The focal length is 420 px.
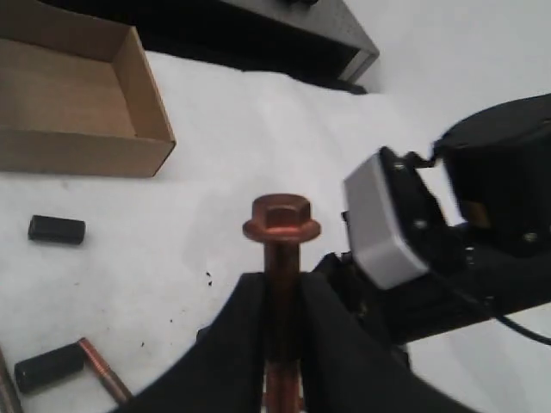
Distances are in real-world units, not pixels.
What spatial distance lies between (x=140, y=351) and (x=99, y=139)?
6.26 inches

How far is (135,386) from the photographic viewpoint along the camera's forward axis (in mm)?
283

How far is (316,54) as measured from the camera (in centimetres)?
76.7

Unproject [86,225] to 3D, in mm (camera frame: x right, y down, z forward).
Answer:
(-147, 29, 331)

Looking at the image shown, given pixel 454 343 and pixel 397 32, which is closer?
pixel 454 343

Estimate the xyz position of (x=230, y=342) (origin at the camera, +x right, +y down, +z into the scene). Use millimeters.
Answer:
(-9, 29, 81)

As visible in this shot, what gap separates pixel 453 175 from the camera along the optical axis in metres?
0.205

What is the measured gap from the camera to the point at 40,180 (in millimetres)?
330

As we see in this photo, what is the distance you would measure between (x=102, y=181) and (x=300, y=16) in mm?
505

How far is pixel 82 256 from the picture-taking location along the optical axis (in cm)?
31.4

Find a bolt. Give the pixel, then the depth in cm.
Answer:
(281, 225), 9.9 cm

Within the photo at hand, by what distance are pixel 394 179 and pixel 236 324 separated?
0.446 feet

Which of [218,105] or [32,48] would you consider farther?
[218,105]

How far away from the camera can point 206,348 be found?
78 millimetres

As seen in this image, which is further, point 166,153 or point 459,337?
point 459,337

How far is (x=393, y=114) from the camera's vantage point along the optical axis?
2.810 feet

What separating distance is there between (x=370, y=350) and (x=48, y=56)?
0.434 metres

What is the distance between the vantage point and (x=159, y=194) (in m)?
0.392
